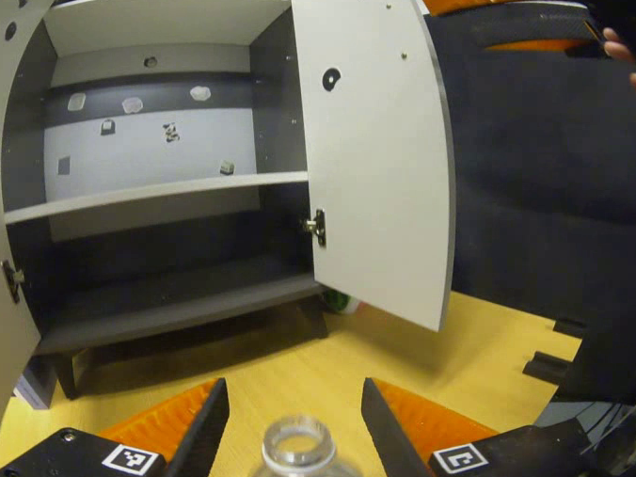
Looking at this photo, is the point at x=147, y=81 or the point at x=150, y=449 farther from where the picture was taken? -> The point at x=147, y=81 is deeper.
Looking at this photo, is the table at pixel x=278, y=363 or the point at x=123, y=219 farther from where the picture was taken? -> The point at x=123, y=219 is deeper.
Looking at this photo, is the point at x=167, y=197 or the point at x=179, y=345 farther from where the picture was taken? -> The point at x=167, y=197 is deeper.
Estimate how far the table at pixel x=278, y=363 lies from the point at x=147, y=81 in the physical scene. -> roughly 70.5 cm
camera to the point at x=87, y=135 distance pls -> Its depth is about 45.3 cm.
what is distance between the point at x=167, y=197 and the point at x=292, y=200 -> 26.5 cm or so.
